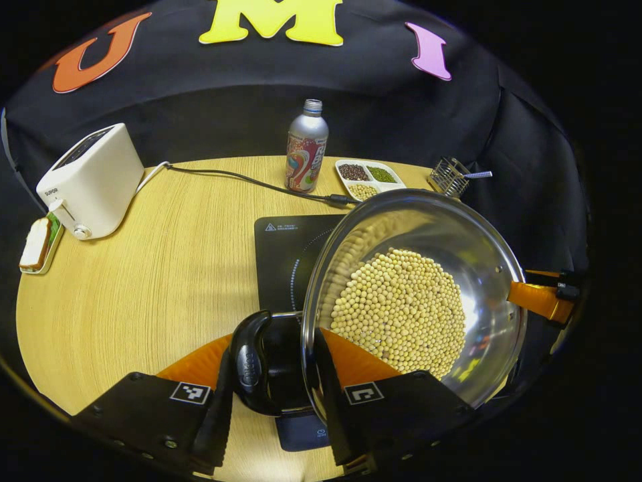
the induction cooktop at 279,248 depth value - 9.4 inches.
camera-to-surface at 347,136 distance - 18.4 inches.
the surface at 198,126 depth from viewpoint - 13.3 inches.
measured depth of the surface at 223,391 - 2.4 inches.
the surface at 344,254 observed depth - 7.0 inches.
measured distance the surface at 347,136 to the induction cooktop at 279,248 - 15.5 inches.
